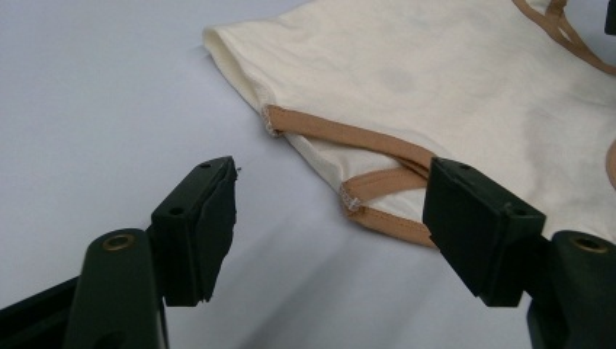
What distance is the surface at (231,114) from the camera at (centimetres)? Return JSON.
=> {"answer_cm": 15.6}
I need the actual distance from the surface at (385,217) to the surface at (538,29), not the on-screen one. In centimetres, please. Return JSON.
=> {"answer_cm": 24.1}
Who's farther from the camera here, the surface at (259,144) or the surface at (538,29)? Return JSON.
=> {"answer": "surface at (538,29)"}
Estimate the distance from the camera to the surface at (385,217). In centimetres, please. Return JSON.
=> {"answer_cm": 13.9}
If I'm looking through this camera, how far away is the surface at (137,63) (centimetres)? Return JSON.
=> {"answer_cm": 16.2}
The surface at (324,57) and the surface at (504,325): which of them is farther from the lens? Return JSON.
=> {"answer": "surface at (324,57)"}
